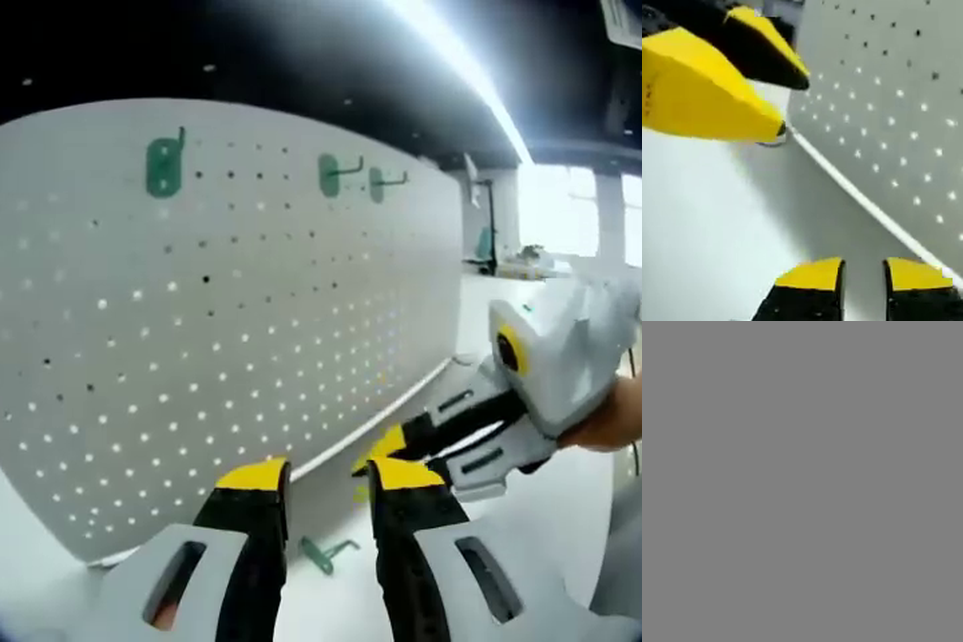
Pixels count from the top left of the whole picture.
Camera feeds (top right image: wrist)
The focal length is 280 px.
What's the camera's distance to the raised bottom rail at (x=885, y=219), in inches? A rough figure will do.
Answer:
That's 10 in.
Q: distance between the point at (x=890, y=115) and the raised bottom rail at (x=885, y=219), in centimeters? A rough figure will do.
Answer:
About 10 cm, straight-line.
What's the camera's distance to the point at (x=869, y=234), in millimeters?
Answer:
Approximately 249 mm.
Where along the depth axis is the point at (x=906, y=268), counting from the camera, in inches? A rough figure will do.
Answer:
I'd say 4 in.
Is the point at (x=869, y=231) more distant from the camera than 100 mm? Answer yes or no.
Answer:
yes
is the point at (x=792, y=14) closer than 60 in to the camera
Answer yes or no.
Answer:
no
